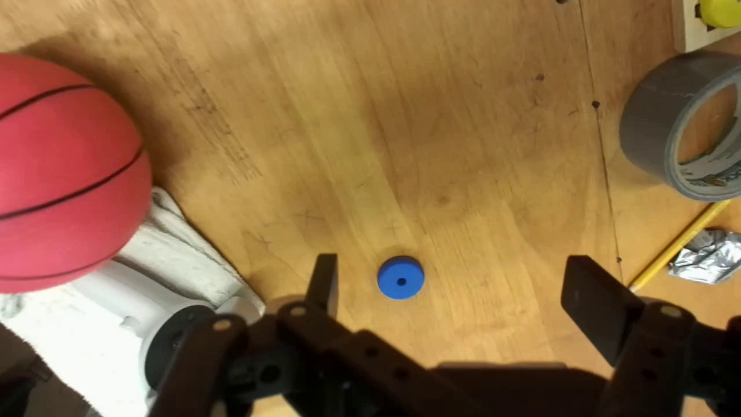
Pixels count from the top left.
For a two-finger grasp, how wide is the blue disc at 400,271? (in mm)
37 mm

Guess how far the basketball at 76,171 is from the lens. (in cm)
20.3 cm

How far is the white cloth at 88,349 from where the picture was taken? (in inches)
13.5 in

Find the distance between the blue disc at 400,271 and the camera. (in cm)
33.3 cm

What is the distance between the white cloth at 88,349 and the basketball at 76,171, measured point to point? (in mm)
210 mm

